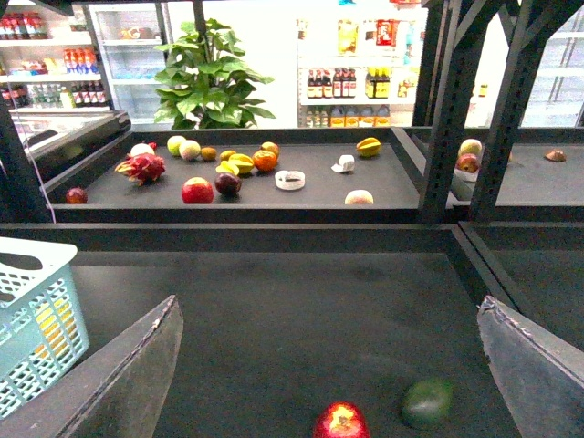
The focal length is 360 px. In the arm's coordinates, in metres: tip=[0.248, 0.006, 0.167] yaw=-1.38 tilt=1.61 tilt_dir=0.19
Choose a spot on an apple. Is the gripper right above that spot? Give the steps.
Apple: pixel (340, 421)
Where the gripper would land: below the image
Error right in the image: about 0.041 m
Error up in the image: about 0.206 m
Image right, in the arm's axes = (cos(yaw), sin(yaw)) = (cos(-1.38), sin(-1.38)) = (0.190, -0.982)
Image up, in the arm's axes = (-sin(yaw), cos(yaw)) = (0.982, 0.190)
Move = error right * image right + error up * image up = 0.041 * (0.190, -0.982) + 0.206 * (0.982, 0.190) = (0.210, -0.001) m
Goal = tip + move = (0.248, 0.006) + (0.210, -0.001) = (0.458, 0.005) m
Length of the move = sqrt(0.210^2 + (-0.001)^2) = 0.210 m
Lined up (within 0.02 m)? 0.210 >= 0.02, so no
